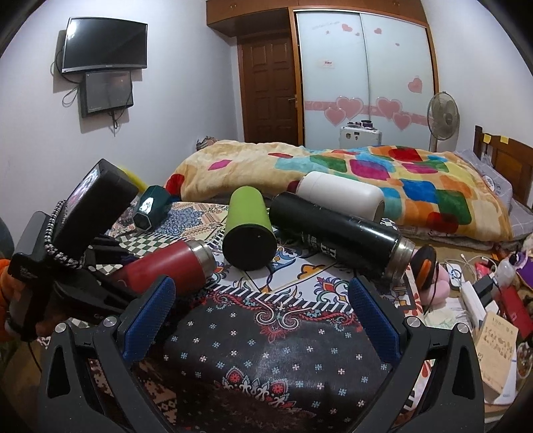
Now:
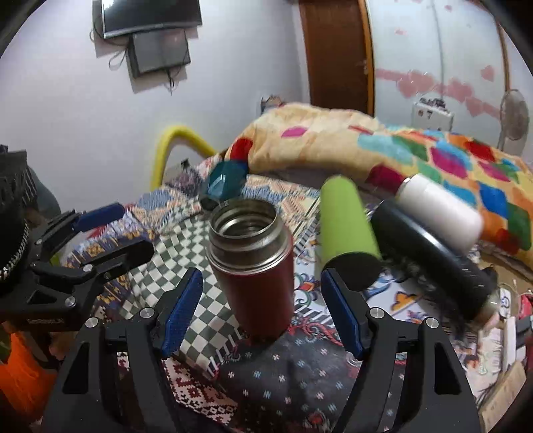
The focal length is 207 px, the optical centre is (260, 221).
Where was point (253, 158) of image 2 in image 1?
[184, 191]
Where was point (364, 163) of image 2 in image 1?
[281, 180]
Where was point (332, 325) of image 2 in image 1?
[240, 294]
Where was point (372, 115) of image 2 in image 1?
[299, 144]
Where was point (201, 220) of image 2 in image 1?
[135, 236]
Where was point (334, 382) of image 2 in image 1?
[246, 340]
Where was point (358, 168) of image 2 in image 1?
[275, 185]
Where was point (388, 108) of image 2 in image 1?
[317, 136]
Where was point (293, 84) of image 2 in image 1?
[229, 126]
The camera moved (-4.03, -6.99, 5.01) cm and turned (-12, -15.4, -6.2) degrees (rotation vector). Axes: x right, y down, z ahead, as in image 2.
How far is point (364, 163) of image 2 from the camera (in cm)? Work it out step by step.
Same point in image 1: (281, 180)
Lens distortion: too large to triangulate
Depth by eye ≈ 47.7 cm
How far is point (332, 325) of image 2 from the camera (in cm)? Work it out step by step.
Same point in image 1: (240, 294)
Lens distortion: too large to triangulate
Depth by eye ≈ 17.8 cm
